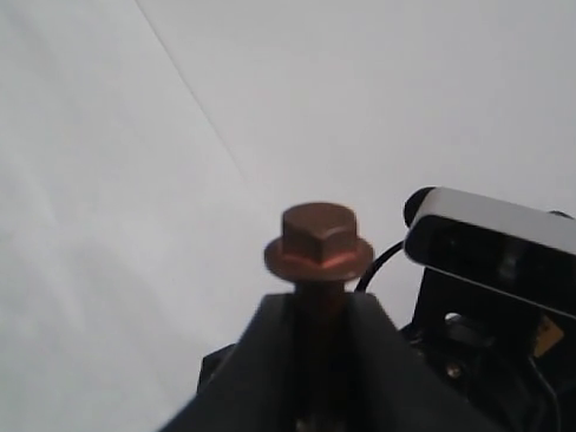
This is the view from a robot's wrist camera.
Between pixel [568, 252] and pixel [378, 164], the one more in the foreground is pixel [568, 252].
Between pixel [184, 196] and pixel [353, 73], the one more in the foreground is pixel [184, 196].
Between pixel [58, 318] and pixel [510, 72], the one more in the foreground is pixel [58, 318].
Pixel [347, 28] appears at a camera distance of 67.9 cm.
